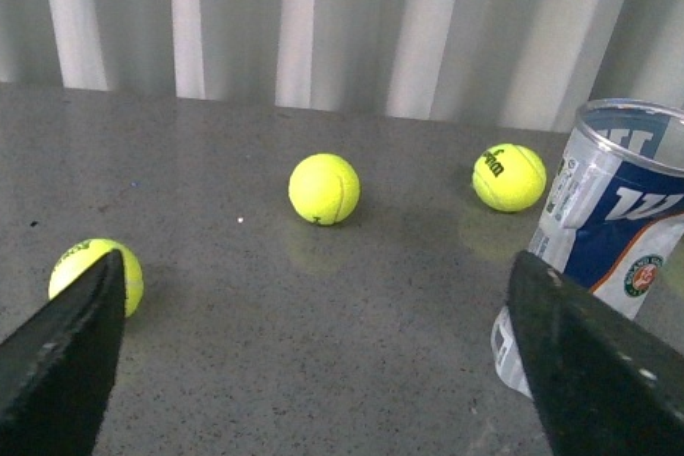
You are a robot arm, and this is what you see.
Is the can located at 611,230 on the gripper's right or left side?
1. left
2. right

2. right

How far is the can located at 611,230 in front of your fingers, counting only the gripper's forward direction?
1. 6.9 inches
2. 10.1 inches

1. 6.9 inches

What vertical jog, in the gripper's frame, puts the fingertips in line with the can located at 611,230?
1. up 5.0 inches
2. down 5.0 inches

2. down 5.0 inches

